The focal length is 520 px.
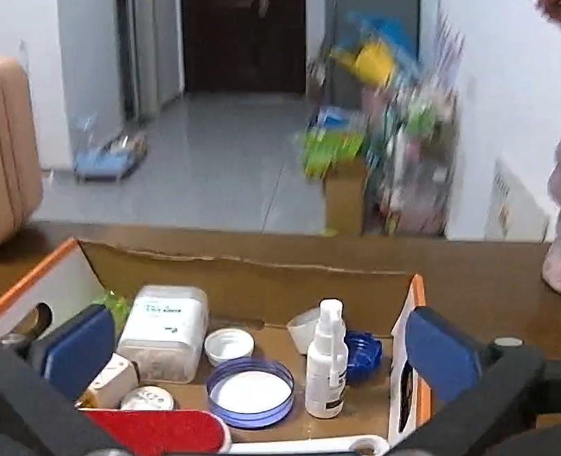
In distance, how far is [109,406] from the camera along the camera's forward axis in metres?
0.350

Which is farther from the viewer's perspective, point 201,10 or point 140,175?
point 201,10

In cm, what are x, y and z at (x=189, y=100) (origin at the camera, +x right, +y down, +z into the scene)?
(-83.7, -117.1, 460.4)

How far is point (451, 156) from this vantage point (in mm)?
1965

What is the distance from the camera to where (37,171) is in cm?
61.8

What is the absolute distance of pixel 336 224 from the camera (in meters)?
2.166

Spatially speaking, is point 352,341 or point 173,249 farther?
point 173,249

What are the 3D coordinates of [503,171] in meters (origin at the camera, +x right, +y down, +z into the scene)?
(0.617, -0.149, 1.329)

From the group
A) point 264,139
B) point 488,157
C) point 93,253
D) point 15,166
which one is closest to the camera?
point 93,253

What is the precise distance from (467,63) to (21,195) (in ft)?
5.357

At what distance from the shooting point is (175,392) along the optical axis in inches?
14.90

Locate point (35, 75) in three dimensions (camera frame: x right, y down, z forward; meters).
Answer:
(-1.351, -0.827, 2.528)

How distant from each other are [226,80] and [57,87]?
2.269 metres

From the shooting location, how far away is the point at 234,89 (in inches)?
183.35

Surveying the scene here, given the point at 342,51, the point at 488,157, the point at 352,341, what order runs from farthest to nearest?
the point at 342,51 → the point at 488,157 → the point at 352,341

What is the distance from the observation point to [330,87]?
9.751 feet

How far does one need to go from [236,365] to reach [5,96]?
410 millimetres

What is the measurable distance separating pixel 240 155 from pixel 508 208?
2.195 m

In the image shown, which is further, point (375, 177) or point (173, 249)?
point (375, 177)

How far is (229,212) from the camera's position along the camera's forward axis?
8.195ft

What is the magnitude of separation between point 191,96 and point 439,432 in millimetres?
4900

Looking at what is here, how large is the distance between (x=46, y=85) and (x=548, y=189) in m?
2.694

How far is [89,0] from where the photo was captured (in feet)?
8.994
